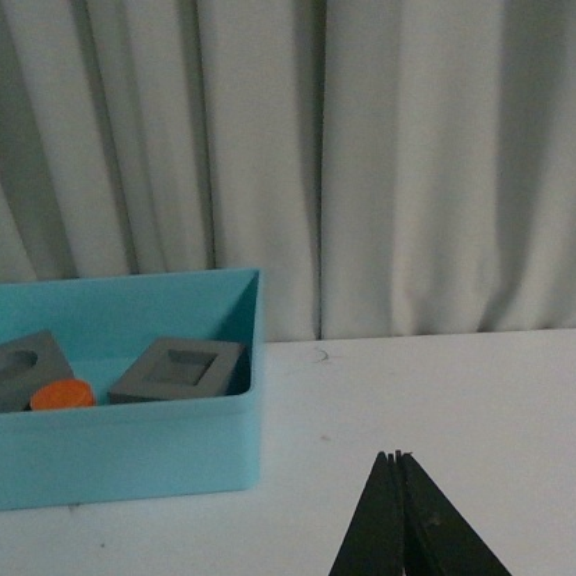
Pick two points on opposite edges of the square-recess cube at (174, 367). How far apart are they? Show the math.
True size ~ 9.0 cm
Endpoints: (127, 371), (235, 364)
Size in the image = sqrt((235 - 127)**2 + (371 - 364)**2) = 108 px
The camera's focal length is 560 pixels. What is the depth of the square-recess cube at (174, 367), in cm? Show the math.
Distance from the camera = focal length * true size / size in the image = 560 * 9.0 / 108 = 46.7 cm
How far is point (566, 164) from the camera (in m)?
0.550
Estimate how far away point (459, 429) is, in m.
0.521
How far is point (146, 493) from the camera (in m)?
0.448
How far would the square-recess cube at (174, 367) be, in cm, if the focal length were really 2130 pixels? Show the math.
Distance from the camera = focal length * true size / size in the image = 2130 * 9.0 / 108 = 177.5 cm
